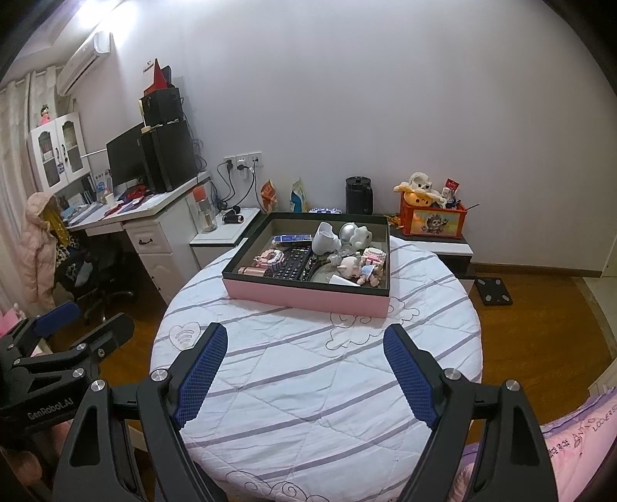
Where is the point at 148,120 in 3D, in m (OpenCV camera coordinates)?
(-0.823, -0.762, 0.884)

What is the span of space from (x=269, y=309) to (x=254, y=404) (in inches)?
6.64

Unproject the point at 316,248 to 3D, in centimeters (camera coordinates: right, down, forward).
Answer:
(2.4, -3.3, 47.8)

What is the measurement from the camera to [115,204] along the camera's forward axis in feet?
3.888

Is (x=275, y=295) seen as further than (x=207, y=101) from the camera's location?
No

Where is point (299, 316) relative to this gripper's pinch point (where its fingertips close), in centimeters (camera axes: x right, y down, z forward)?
(-0.8, 4.6, 24.7)

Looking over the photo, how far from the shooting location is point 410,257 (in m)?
0.455

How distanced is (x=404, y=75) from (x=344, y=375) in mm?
1272

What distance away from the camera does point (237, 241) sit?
3.874ft

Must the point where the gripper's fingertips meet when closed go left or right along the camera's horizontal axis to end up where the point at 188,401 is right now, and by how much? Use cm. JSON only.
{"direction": "left", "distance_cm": 4.3}

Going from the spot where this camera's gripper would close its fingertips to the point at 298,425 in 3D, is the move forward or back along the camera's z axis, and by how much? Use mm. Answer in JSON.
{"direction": "forward", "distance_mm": 103}

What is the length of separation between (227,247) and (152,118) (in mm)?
838

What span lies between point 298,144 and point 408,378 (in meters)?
1.278

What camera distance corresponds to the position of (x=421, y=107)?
0.892m

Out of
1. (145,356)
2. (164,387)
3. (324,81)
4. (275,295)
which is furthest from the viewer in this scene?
(145,356)

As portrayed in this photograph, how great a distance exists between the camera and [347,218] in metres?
0.519

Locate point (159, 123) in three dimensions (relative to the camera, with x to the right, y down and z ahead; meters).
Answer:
(-0.747, -0.731, 0.906)

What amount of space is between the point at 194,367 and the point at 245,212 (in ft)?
4.560

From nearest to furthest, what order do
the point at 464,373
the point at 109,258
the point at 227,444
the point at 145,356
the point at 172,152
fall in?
the point at 227,444, the point at 464,373, the point at 172,152, the point at 145,356, the point at 109,258

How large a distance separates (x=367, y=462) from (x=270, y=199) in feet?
4.110

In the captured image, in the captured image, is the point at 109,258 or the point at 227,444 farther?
the point at 109,258

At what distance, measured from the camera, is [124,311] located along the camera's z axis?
1449mm

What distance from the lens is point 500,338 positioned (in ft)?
3.046

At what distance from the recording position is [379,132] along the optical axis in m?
1.033

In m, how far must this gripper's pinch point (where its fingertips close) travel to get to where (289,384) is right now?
0.193

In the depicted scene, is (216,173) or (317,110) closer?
(317,110)

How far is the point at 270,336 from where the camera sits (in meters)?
0.349
